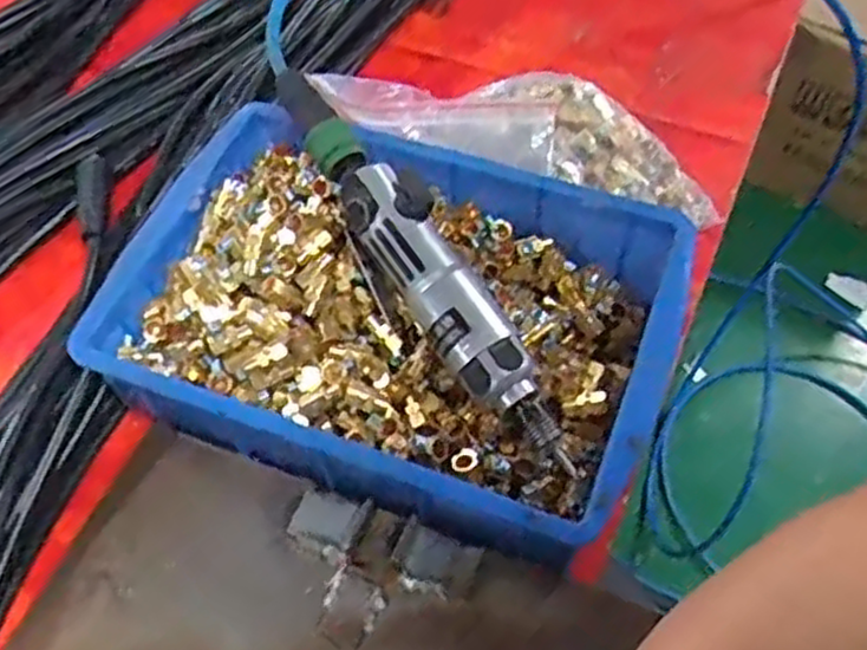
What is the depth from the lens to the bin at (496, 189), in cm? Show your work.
Opposite edges: (124, 247), (653, 423)
Actual span across the line of sight: about 31.7 cm
Apparent span = sqrt((653 - 124)^2 + (423 - 247)^2) = 558 px
Focal length: about 860 px
Depth = focal length * actual span / apparent span = 860 * 31.7 / 558 = 48.9 cm
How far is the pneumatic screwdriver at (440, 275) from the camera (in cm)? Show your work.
Opposite edges: (301, 74), (540, 452)
Actual span across the line of sight: about 24.5 cm
Apparent span = sqrt((540 - 301)^2 + (452 - 74)^2) = 447 px
Depth = focal length * actual span / apparent span = 860 * 24.5 / 447 = 47.1 cm
